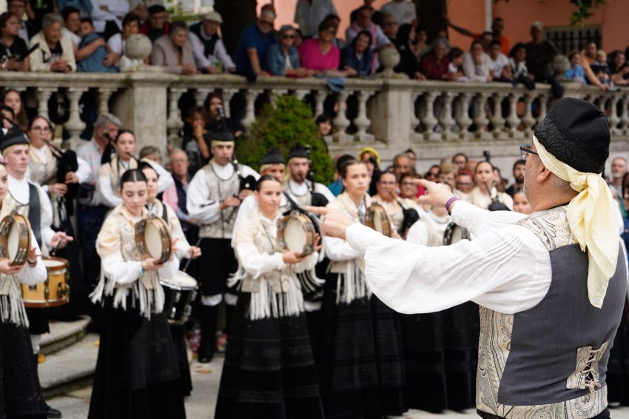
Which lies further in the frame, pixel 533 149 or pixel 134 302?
pixel 134 302

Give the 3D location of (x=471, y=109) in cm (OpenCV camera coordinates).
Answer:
(216, -137, 1490)

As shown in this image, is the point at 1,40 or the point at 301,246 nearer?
the point at 301,246

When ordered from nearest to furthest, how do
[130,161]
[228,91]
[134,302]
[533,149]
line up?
1. [533,149]
2. [134,302]
3. [130,161]
4. [228,91]

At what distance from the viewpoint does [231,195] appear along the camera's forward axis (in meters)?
9.41

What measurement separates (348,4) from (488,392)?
23028 mm

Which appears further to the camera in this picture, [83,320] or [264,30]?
[264,30]

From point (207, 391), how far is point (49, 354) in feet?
4.43

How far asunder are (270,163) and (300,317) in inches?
65.5

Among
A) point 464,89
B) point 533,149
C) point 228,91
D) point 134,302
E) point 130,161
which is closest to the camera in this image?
point 533,149

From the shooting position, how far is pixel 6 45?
10.0m

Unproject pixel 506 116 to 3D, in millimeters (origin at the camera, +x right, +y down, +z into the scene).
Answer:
(2756, -1333, 15500)

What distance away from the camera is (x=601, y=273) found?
11.6 ft

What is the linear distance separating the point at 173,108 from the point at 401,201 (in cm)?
296

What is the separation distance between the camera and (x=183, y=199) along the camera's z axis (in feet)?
32.4

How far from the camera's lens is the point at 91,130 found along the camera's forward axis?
1077 cm

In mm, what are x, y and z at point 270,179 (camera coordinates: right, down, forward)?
(-314, -214, 7695)

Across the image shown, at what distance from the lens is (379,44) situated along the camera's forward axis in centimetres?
1383

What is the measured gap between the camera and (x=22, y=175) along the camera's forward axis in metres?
7.62

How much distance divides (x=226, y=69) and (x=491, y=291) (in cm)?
880

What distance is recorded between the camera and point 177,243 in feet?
25.1

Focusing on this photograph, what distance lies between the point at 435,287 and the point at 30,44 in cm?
761

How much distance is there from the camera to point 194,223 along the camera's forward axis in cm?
966
